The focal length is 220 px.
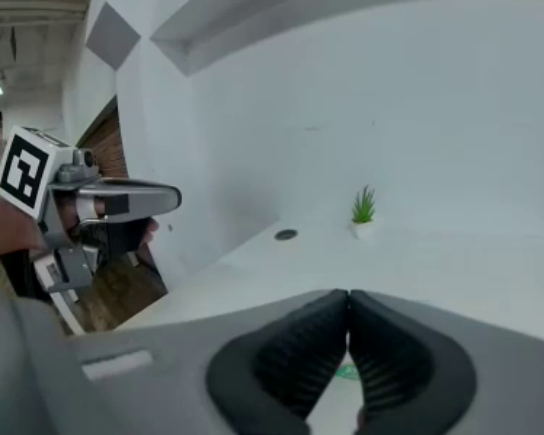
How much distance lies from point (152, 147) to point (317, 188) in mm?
656

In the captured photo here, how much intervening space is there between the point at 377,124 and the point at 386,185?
157mm

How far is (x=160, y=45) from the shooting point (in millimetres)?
733

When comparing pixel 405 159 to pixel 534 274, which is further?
pixel 405 159

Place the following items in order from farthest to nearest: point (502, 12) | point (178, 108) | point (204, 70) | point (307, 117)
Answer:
point (178, 108)
point (204, 70)
point (307, 117)
point (502, 12)

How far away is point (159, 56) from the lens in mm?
746

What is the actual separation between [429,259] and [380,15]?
22.80 inches

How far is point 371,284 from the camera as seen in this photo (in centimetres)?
38.1

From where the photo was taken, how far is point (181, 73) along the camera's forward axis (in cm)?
82.8

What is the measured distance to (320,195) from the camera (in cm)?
63.1

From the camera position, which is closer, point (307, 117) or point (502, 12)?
point (502, 12)

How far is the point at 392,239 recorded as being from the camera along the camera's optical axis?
488 millimetres

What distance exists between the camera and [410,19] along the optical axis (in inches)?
11.56

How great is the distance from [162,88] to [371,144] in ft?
2.72

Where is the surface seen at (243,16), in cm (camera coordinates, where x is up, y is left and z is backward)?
(63.5, 14.4, -56.8)

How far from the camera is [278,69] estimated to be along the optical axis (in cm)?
56.1

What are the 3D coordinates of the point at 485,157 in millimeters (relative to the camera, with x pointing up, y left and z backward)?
(118, -449, -311)

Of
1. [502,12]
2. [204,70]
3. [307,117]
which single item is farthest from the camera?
[204,70]

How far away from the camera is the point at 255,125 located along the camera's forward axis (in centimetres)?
69.2

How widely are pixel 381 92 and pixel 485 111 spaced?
0.797 ft

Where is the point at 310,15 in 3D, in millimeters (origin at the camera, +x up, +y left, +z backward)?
(530, -61, -436)

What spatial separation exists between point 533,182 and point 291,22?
2.479 ft

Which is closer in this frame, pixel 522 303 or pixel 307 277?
pixel 522 303
